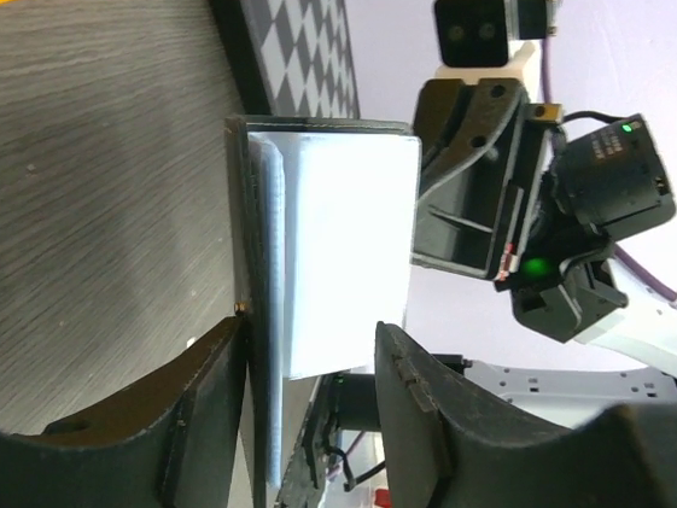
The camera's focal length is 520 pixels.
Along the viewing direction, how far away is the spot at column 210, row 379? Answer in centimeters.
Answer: As far as I can tell, the spot at column 210, row 379 is 9.6 cm from the camera.
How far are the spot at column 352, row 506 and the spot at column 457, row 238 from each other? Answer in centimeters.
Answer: The Euclidean distance from the spot at column 352, row 506 to the spot at column 457, row 238 measures 50.6 cm.
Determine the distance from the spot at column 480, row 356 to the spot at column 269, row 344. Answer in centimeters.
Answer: The vector from the spot at column 480, row 356 to the spot at column 269, row 344 has a length of 80.5 cm.
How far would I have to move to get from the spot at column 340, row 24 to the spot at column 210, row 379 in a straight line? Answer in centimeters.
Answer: A string stretched from the spot at column 340, row 24 to the spot at column 210, row 379 would measure 53.7 cm.
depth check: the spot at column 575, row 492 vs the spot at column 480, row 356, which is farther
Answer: Of the spot at column 575, row 492 and the spot at column 480, row 356, the camera is farther from the spot at column 480, row 356.
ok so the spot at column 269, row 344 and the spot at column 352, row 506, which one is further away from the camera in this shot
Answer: Ranking the spot at column 269, row 344 and the spot at column 352, row 506 by depth, the farther comes out as the spot at column 352, row 506.
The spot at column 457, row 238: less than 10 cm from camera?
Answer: no
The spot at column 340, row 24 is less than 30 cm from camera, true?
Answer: no
